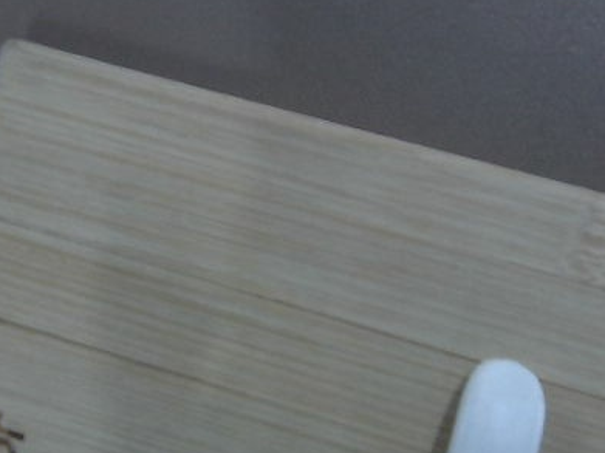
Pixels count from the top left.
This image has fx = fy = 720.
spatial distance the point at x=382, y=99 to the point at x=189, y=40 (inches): 1.9
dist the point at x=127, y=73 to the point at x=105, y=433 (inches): 3.3
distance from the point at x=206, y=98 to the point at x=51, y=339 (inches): 2.7
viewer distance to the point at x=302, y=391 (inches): 6.4
